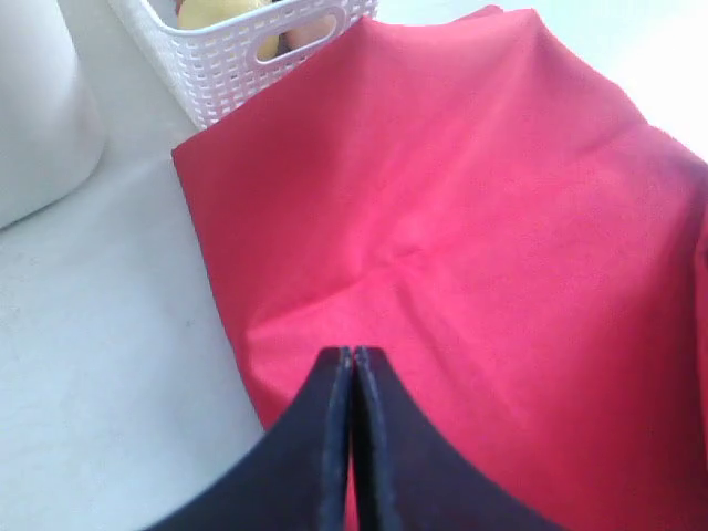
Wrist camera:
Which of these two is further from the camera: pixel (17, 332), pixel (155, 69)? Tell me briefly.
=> Farther: pixel (155, 69)
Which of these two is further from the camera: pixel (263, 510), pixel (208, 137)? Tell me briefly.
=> Farther: pixel (208, 137)
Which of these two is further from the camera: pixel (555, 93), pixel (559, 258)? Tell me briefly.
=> Farther: pixel (555, 93)
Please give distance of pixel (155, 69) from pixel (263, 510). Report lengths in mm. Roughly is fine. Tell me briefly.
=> It comes to 359 mm.
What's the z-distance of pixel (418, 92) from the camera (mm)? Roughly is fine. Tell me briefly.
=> Somewhere near 301 mm.
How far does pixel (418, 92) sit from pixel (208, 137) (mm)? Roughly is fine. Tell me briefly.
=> It's about 120 mm.
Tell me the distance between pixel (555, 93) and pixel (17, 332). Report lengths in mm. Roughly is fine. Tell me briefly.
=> Approximately 350 mm.
